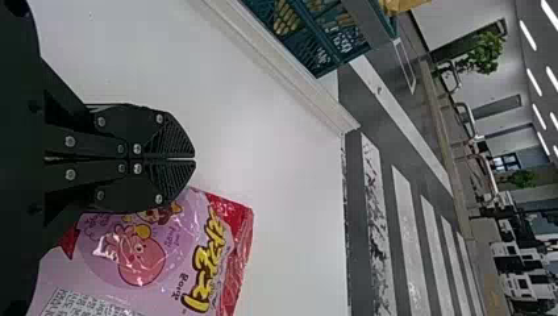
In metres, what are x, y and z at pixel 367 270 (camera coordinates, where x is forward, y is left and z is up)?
(2.075, -0.614, -0.830)

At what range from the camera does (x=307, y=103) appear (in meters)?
0.48

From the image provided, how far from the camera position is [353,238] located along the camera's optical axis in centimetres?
203.5

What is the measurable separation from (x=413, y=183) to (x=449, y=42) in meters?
7.24

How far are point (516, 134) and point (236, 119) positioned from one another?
476.91 inches

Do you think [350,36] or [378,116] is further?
[378,116]

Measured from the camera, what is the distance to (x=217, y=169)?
298mm

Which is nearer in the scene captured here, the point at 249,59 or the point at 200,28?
the point at 200,28

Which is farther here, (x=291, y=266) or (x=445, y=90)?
(x=445, y=90)

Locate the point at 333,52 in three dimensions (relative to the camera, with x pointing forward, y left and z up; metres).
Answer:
(0.453, -0.080, 0.166)

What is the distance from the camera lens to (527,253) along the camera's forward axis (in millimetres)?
7356

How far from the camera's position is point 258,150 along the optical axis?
355mm

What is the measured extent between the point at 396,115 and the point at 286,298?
4.13 metres

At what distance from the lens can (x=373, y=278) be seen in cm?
209.9

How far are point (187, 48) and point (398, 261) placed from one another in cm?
273.5

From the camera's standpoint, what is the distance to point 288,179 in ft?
1.27

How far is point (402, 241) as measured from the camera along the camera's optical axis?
278.6cm
